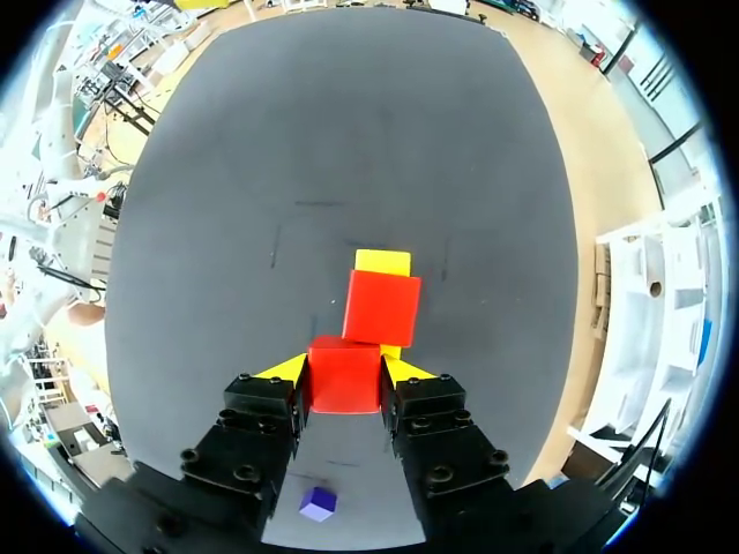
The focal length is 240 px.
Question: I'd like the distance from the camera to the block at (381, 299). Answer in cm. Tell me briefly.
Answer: Depth: 10 cm.

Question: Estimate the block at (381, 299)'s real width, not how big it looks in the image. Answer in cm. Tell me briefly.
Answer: The block at (381, 299): about 3 cm.

